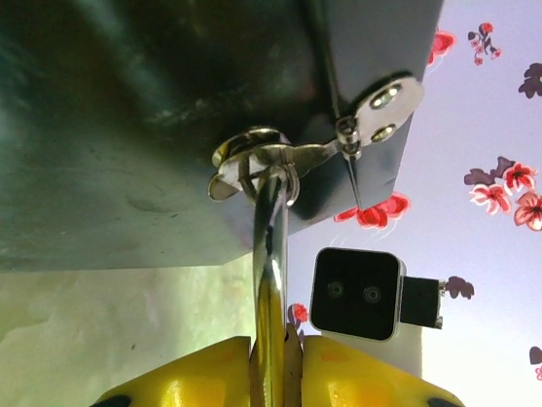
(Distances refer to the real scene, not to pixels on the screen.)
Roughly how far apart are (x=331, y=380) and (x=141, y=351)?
191 millimetres

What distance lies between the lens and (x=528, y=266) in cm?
54.7

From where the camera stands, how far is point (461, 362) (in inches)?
21.44

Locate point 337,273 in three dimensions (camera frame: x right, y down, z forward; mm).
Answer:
(34, 35, 193)

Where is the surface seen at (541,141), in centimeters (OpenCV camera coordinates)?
(40.6, -9.3, 57.0)

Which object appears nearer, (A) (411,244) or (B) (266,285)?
(B) (266,285)

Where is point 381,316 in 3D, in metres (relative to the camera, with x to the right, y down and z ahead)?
(0.053, 0.054, 0.179)

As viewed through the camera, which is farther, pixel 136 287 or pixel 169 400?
pixel 136 287

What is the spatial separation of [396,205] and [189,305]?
414mm

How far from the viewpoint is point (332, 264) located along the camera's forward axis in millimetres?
195

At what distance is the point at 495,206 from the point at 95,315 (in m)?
0.57

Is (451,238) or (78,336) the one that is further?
(451,238)

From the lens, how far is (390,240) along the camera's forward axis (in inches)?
23.44

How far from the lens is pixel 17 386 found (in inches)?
5.79

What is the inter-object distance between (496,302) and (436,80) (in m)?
0.36

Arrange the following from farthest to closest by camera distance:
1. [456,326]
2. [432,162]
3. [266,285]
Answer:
[432,162], [456,326], [266,285]

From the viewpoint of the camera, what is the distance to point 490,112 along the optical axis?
0.59m

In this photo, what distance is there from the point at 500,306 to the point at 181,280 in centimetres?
48.9

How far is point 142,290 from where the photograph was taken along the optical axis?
232 mm

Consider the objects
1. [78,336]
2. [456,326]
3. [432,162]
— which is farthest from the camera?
[432,162]

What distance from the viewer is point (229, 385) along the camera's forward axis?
0.219ft

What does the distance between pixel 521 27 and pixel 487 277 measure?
15.59 inches

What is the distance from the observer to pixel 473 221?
0.57m
